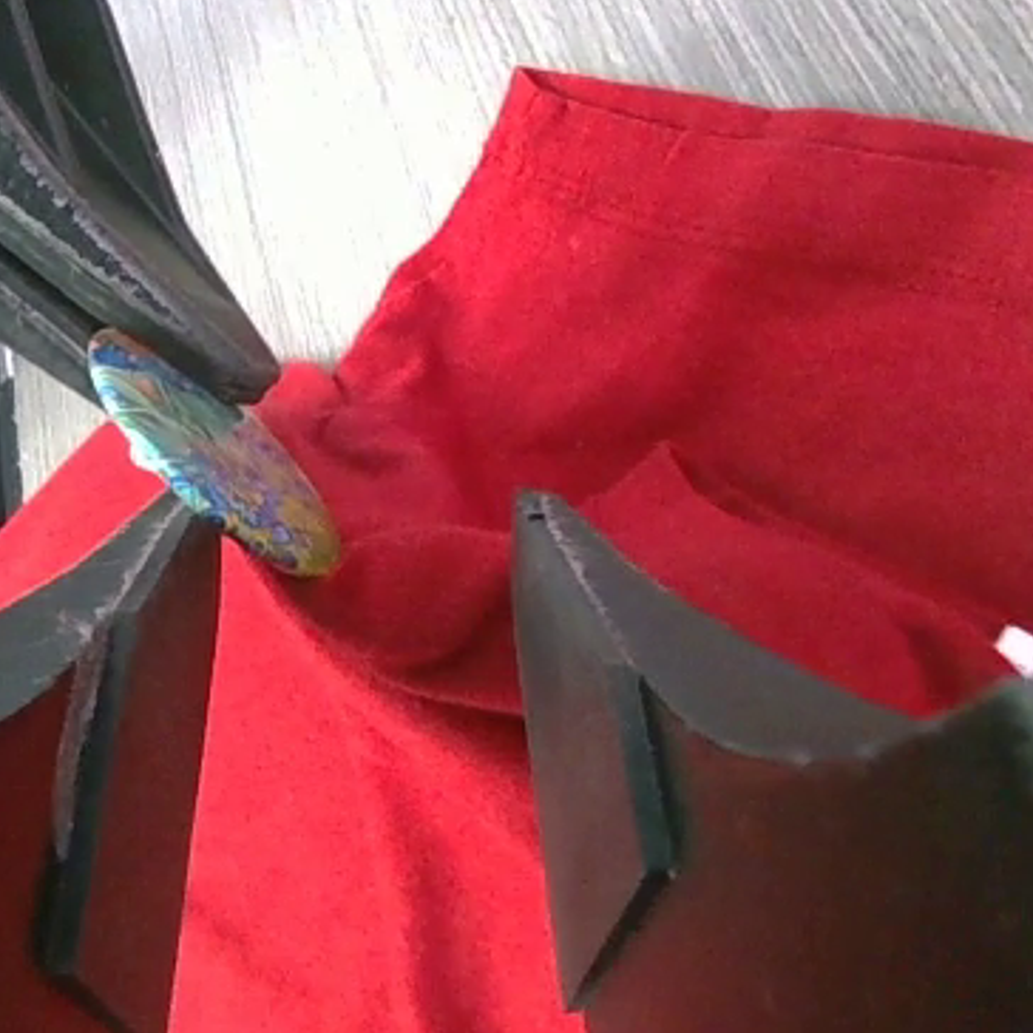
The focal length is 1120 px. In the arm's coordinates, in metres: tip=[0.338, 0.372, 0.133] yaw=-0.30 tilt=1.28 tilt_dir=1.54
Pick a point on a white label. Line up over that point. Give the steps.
White label: at (1020, 642)
Going straight down, the gripper lands at: (739, 591)
Gap right in the picture ≈ 0.053 m
Gap up in the picture ≈ -0.014 m
Picture right, in the arm's axes = (cos(yaw), sin(yaw)) = (cos(-0.30), sin(-0.30)) = (0.955, -0.296)
Picture up, in the arm's axes = (-sin(yaw), cos(yaw)) = (0.296, 0.955)
Move = gap right * picture right + gap up * picture up = 0.053 * (0.955, -0.296) + (-0.014) * (0.296, 0.955) = (0.046, -0.029) m
Goal = tip + move = (0.338, 0.372) + (0.046, -0.029) = (0.384, 0.343) m
Length of the move = sqrt(0.046^2 + (-0.029)^2) = 0.054 m
Lined up before the move (within 0.02 m)? 0.054 >= 0.02, so no
